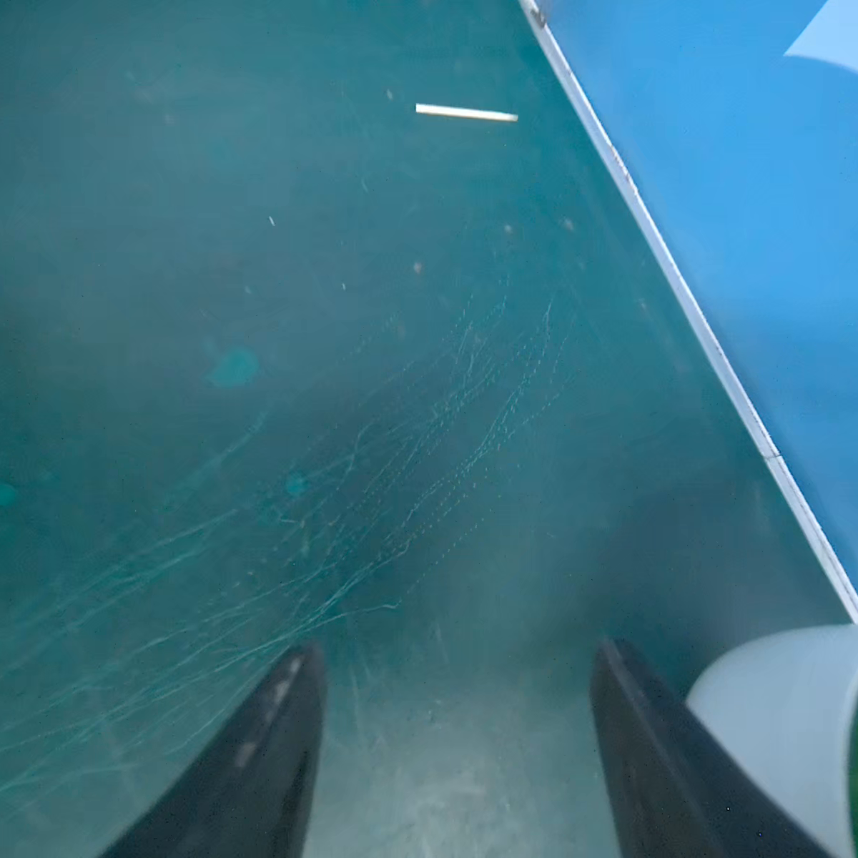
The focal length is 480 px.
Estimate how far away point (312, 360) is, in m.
0.214
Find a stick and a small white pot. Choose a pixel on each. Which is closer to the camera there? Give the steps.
Stick: pixel (465, 112), depth ≈ 29.2 cm
Small white pot: pixel (780, 713), depth ≈ 14.5 cm
Comparison: 14.5 < 29.2
Answer: small white pot
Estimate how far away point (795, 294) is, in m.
0.290
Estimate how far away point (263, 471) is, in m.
0.193
